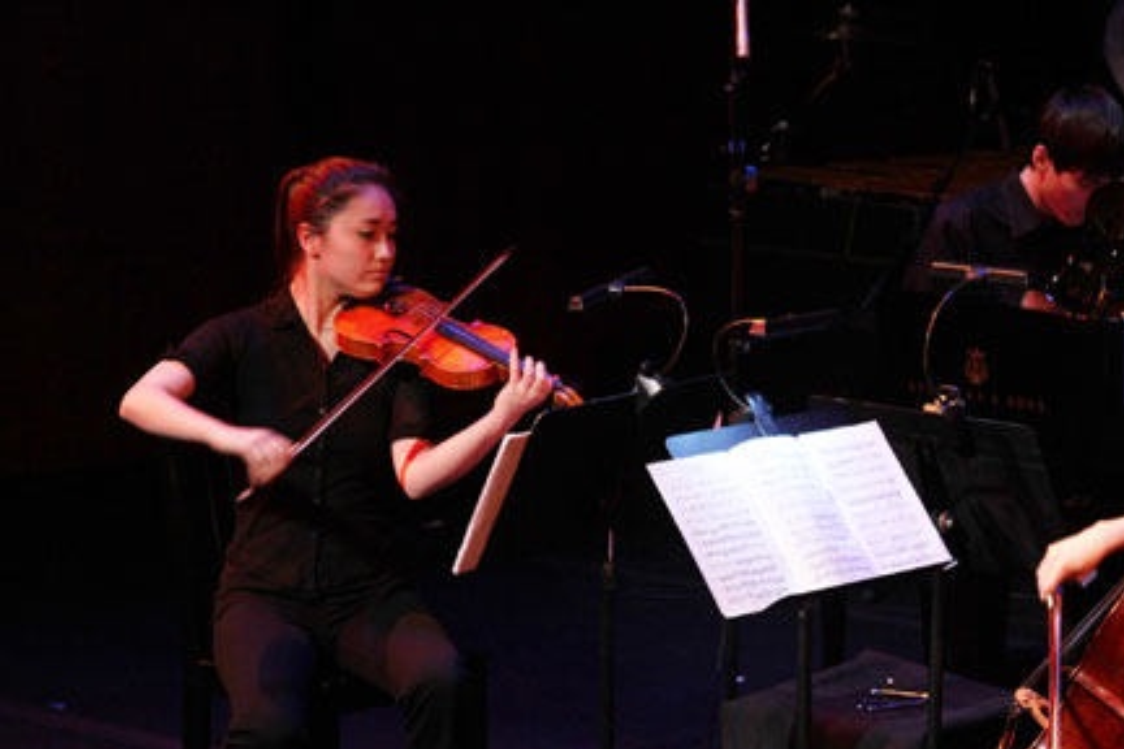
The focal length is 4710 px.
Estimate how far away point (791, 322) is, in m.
9.055
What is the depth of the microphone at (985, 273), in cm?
1074.2
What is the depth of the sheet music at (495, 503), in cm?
820.3
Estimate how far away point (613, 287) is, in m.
8.699
